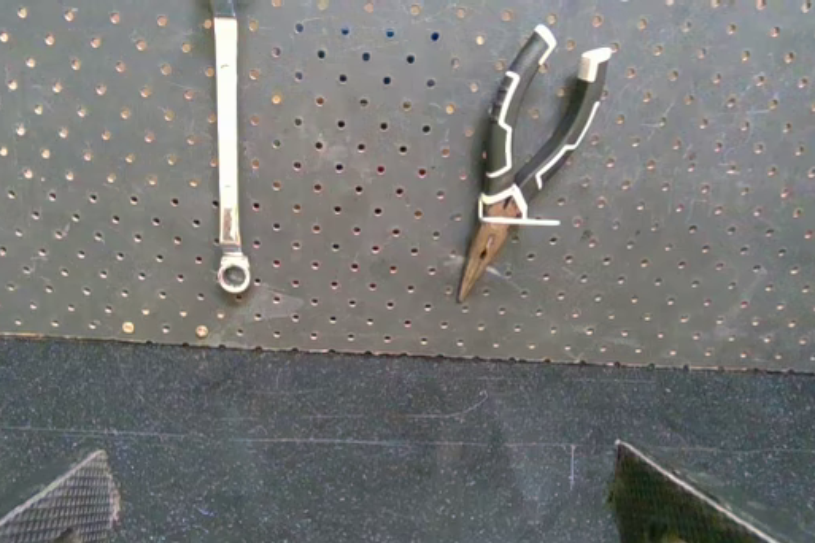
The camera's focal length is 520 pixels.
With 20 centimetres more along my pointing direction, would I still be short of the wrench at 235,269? Yes
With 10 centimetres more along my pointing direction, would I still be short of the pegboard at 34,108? Yes
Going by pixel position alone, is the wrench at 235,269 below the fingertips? No
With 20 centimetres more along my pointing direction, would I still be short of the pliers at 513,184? Yes
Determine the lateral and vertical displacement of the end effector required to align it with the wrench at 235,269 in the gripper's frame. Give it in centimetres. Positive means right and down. -9.2, 7.0
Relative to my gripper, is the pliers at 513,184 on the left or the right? right
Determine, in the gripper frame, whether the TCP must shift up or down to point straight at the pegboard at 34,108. up
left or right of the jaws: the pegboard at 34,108 left
